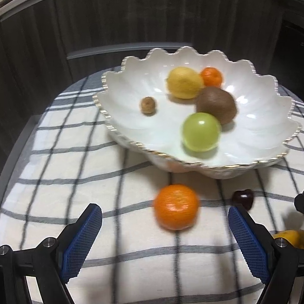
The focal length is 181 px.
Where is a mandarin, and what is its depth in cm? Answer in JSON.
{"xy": [175, 207], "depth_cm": 16.0}
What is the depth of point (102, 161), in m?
0.230
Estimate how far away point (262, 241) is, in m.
0.071
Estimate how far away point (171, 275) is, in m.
0.147
